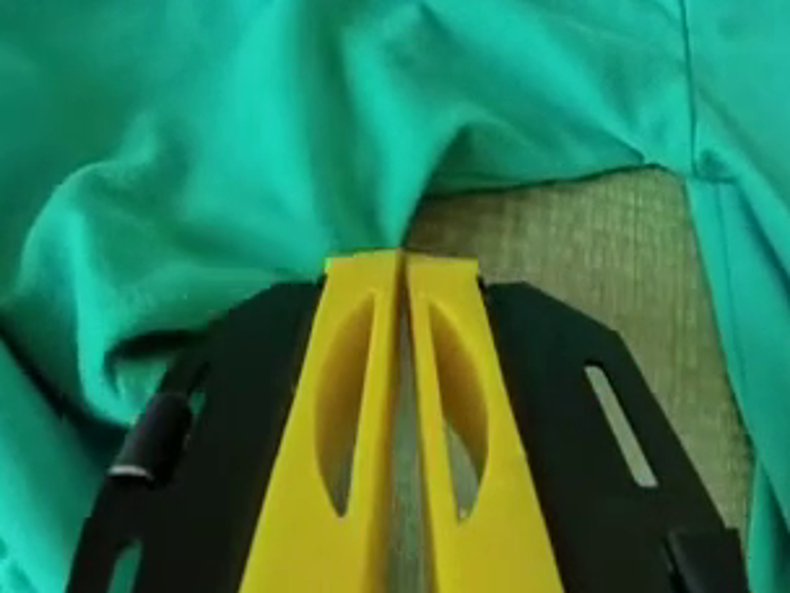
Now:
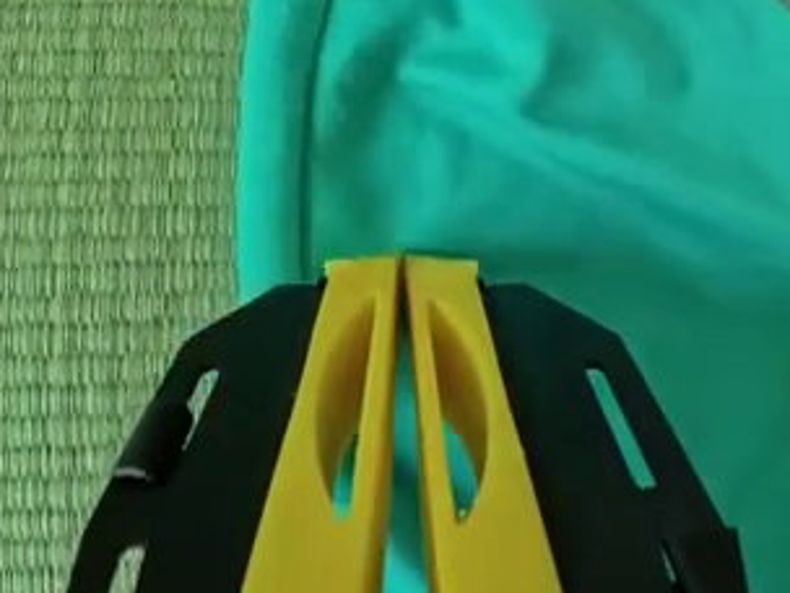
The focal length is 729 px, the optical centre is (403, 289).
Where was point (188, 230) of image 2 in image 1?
hidden
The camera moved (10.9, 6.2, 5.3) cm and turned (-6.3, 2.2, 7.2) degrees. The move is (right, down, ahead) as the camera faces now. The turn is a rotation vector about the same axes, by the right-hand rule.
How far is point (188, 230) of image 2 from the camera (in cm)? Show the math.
Same point in image 1: hidden, so can't triangulate
Depth by eye ≈ 19.0 cm
